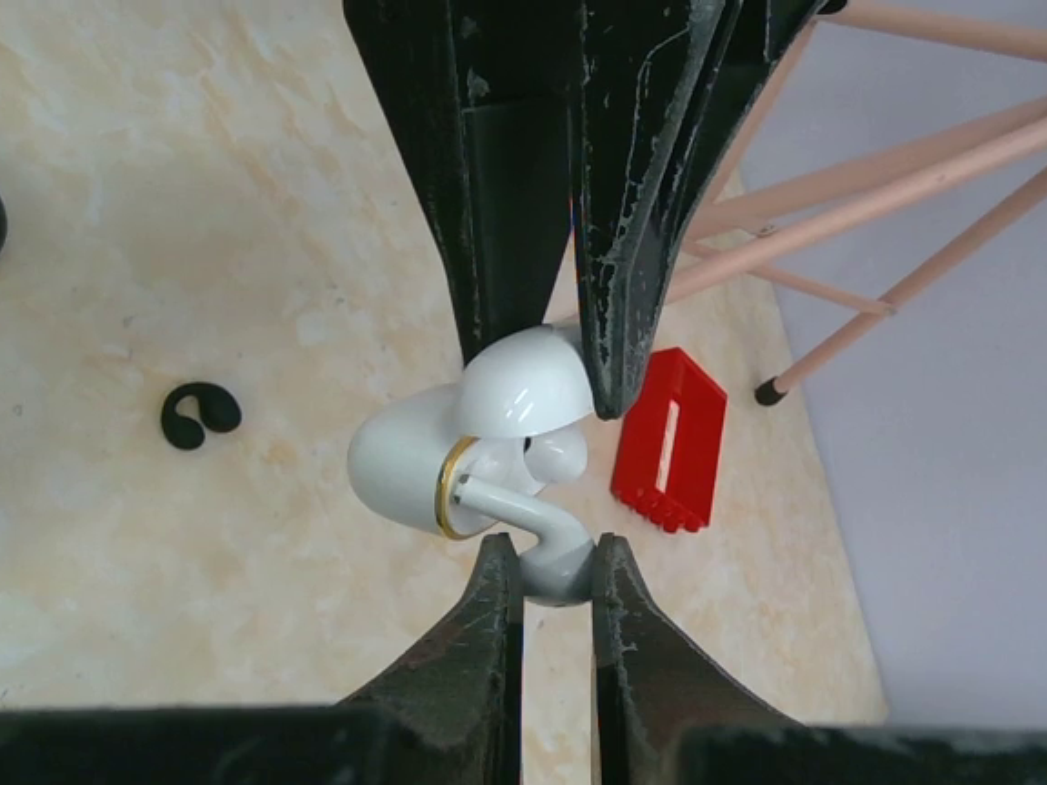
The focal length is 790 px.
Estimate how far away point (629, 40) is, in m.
0.116
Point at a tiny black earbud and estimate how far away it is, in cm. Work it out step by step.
Pixel: (215, 400)
Endpoints: (162, 430), (230, 396)
Apparent size = √((230 − 162)² + (430 − 396)²) = 76 px
True size ≈ 2.5 cm
Distance = focal length × true size / apparent size = 790 × 2.5 / 76 = 26.0 cm
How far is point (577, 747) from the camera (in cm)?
42.5
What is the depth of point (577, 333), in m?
0.149
